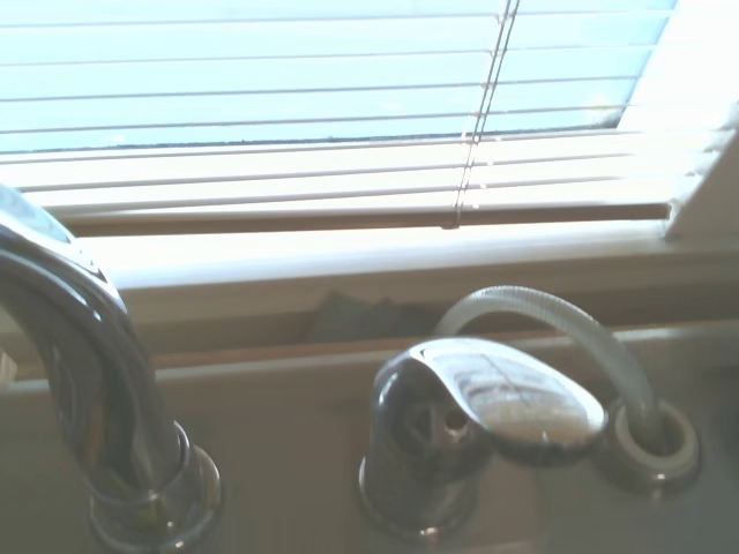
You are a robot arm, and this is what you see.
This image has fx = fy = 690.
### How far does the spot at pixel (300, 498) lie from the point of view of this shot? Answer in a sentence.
From where the picture was taken, the spot at pixel (300, 498) is about 472 mm away.

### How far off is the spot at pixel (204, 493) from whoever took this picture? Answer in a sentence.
The camera sees the spot at pixel (204, 493) at a depth of 455 mm.

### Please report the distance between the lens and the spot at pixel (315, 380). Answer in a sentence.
The camera sees the spot at pixel (315, 380) at a depth of 520 mm.

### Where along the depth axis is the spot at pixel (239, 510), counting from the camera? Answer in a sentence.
The distance between the lens and the spot at pixel (239, 510) is 465 mm.

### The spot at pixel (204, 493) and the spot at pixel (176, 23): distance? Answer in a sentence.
The 3D distance between the spot at pixel (204, 493) and the spot at pixel (176, 23) comes to 300 mm.

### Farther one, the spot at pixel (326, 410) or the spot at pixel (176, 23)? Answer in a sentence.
Of the two, the spot at pixel (326, 410) and the spot at pixel (176, 23), the farther is the spot at pixel (326, 410).

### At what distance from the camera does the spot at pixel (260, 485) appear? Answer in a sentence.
Looking through the camera, the spot at pixel (260, 485) is about 476 mm away.

